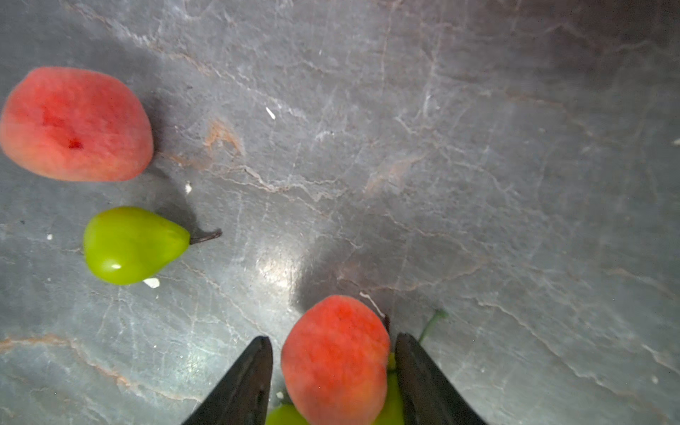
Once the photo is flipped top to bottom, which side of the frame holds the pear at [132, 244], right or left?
left

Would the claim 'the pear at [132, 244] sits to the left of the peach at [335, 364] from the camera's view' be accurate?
yes

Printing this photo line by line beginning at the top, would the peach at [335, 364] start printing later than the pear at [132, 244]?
yes

